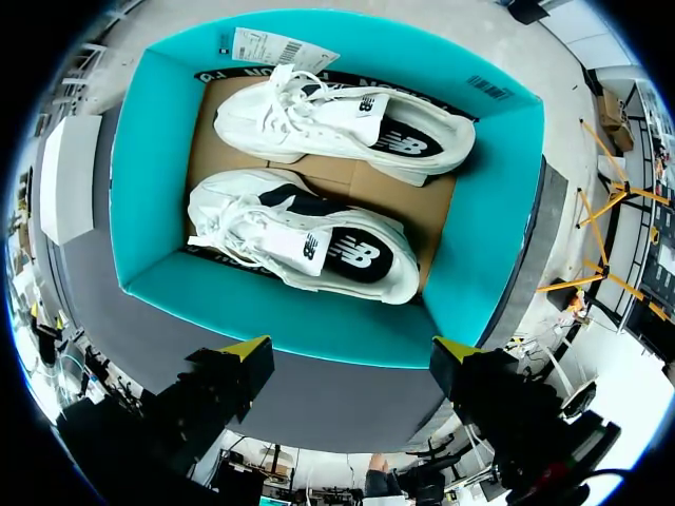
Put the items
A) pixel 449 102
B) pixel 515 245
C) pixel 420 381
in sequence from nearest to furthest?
pixel 515 245 < pixel 449 102 < pixel 420 381

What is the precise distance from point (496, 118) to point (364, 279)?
0.254m

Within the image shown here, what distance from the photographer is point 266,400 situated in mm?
430

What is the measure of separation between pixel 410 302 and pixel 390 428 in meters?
0.460

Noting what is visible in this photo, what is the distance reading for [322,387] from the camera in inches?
16.09

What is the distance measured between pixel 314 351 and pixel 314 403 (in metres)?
0.361

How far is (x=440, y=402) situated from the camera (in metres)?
0.456

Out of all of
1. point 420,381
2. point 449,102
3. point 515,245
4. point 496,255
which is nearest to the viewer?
point 515,245

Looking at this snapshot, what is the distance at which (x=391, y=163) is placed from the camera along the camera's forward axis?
0.606 ft

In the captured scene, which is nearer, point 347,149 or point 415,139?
point 347,149

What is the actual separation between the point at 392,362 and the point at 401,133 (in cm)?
23.9

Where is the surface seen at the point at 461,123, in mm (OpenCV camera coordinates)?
(97, -121, 153)

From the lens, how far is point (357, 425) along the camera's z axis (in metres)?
0.476

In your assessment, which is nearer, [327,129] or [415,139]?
[327,129]

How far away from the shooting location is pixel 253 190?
0.712ft

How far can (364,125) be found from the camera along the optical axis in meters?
0.156

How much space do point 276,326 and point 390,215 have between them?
0.640ft

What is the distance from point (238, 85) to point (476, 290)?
39.8 centimetres

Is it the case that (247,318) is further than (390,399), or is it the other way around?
(390,399)

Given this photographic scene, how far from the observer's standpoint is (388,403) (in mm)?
440

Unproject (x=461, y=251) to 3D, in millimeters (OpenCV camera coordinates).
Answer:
(128, -10, 238)

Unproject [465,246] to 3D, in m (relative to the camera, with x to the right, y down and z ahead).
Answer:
(0.130, -0.015, 0.231)

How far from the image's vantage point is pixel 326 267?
0.855 ft
